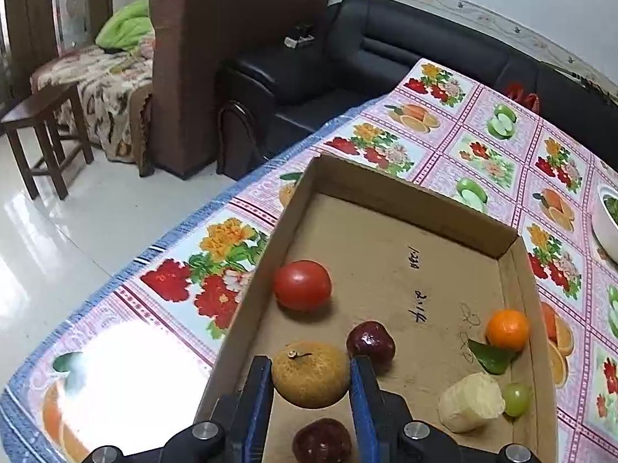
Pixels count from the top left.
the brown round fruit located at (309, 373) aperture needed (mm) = 26
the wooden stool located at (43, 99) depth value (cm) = 104.0
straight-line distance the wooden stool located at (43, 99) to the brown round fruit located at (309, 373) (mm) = 1766
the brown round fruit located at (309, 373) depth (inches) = 4.2
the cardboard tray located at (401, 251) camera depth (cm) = 27.4
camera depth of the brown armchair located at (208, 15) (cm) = 90.4
